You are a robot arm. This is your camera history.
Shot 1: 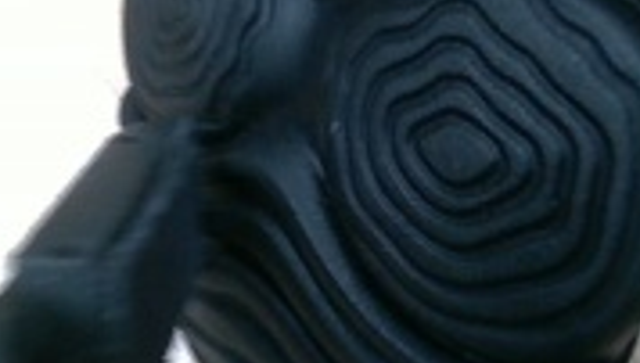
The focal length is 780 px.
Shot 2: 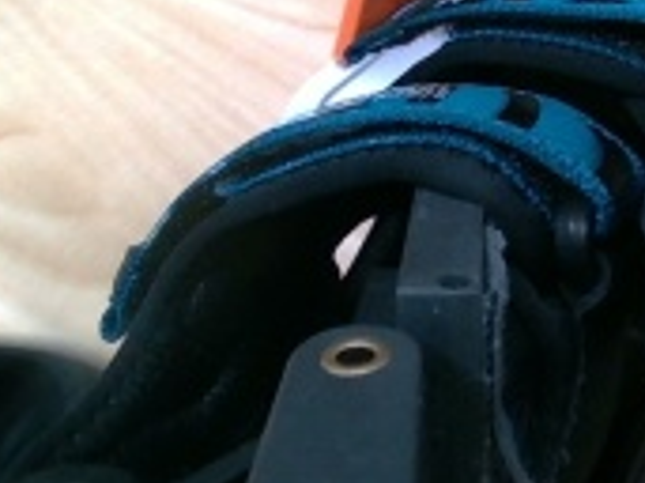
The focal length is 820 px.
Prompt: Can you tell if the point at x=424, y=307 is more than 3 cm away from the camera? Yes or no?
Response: yes

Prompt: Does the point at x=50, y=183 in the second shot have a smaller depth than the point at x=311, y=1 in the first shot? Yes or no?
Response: no

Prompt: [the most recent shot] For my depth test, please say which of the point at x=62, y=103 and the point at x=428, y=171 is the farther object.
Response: point at x=62, y=103

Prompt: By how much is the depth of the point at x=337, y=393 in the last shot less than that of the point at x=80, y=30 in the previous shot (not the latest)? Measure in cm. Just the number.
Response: 9.2

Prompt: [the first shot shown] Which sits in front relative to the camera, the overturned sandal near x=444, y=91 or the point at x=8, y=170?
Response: overturned sandal near x=444, y=91

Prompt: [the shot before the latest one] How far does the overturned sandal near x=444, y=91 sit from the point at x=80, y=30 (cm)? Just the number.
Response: 10.7

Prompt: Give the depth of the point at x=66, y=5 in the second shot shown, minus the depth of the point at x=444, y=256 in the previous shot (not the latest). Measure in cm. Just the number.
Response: 26.2

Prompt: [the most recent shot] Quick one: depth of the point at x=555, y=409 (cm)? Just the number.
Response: 9.1

